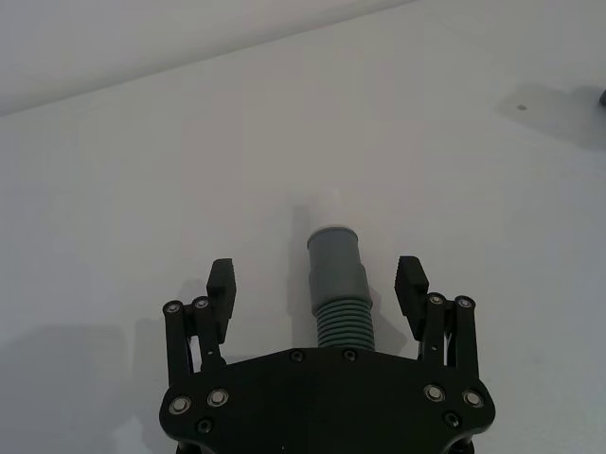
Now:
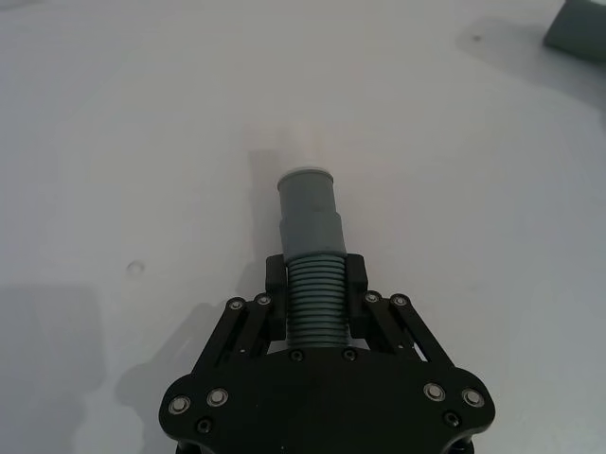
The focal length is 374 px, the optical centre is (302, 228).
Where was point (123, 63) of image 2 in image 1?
[195, 149]
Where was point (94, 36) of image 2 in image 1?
[171, 126]
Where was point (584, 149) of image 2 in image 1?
out of view
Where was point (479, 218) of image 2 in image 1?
[533, 293]
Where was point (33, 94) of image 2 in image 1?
[120, 176]
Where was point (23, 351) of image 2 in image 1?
[101, 413]
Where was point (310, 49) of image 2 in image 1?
[359, 133]
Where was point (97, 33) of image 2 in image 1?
[173, 123]
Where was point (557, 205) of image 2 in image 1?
out of view
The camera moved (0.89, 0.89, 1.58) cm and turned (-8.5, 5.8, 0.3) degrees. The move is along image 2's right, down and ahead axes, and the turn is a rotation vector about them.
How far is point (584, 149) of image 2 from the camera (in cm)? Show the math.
In image 1: out of view, so can't triangulate
Depth ≈ 23.0 cm
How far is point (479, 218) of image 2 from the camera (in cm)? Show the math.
In image 1: (533, 293)
Lens distortion: small
Without the rotation = (533, 293) rotated by (8.5, -5.8, -0.3) degrees = (481, 234)
Shift in y = 234 - 218 = 16 px
Pixels from centre = 234 - 228 = 6 px
Depth = (focal length · move down - pixels from centre · move ahead) / shift = (374 · 0.89 - 6 · 1.58) / 16 = (332.86 - 9.48) / 16 = 323.38 / 16 = 20.2 cm
